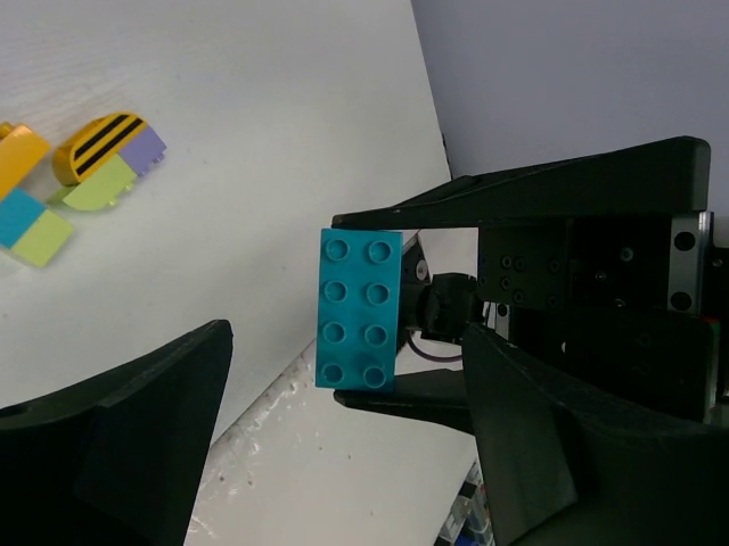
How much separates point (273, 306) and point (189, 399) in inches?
13.33

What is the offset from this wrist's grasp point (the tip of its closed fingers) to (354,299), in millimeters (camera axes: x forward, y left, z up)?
(20, -4, 10)

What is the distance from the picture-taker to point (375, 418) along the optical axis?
60.3cm

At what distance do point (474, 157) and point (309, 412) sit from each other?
0.479 metres

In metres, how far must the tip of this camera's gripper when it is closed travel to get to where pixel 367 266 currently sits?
0.030

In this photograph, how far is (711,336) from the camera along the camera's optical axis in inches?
5.39

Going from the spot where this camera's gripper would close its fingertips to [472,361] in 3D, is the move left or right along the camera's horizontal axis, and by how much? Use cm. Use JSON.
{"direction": "right", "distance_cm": 3.9}

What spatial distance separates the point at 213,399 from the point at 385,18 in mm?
568

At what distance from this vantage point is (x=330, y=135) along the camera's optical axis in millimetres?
496

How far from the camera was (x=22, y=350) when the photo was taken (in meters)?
0.283

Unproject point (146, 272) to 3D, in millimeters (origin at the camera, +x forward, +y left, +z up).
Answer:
(344, 166, 6)

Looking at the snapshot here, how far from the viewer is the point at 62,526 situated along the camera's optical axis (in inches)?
2.75

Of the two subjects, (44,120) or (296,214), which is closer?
(44,120)

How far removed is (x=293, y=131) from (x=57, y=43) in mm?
210

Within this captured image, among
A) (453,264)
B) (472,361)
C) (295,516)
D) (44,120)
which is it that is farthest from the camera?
(453,264)

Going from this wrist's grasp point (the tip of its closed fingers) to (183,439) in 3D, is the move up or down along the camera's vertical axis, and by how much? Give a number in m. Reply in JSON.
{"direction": "down", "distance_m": 0.023}

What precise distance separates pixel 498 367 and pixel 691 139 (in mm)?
91

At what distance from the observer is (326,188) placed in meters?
0.496

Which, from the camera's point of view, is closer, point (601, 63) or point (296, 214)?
point (296, 214)

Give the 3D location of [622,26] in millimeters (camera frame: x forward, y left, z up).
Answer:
(521, -311, 300)

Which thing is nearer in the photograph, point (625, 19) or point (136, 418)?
point (136, 418)

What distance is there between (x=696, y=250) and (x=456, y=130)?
61.5cm

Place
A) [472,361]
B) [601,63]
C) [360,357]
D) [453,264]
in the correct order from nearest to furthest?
[472,361] → [360,357] → [601,63] → [453,264]

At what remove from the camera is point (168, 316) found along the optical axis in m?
0.360

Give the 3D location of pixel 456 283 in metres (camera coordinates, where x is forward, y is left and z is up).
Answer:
(0.499, -0.108, -0.004)

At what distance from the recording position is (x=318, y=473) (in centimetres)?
51.8

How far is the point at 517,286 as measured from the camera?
0.645 feet
